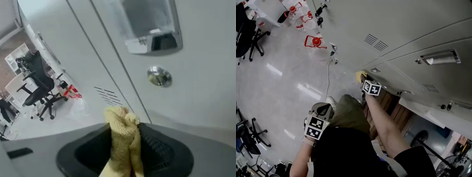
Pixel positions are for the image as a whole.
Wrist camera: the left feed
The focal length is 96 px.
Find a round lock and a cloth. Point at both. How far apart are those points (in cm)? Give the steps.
Round lock: pixel (159, 76), depth ~ 8.4 cm
Cloth: pixel (123, 150), depth ~ 8.8 cm
Offset in the image plane ~ 8.5 cm
Depth offset = 8.8 - 8.4 = 0.4 cm
Straight-line distance = sqrt(offset in the image plane**2 + depth offset**2) = sqrt(8.5**2 + 0.4**2) = 8.5 cm
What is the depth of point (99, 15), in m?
0.071
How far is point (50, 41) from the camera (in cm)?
18.1
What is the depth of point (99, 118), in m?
0.521
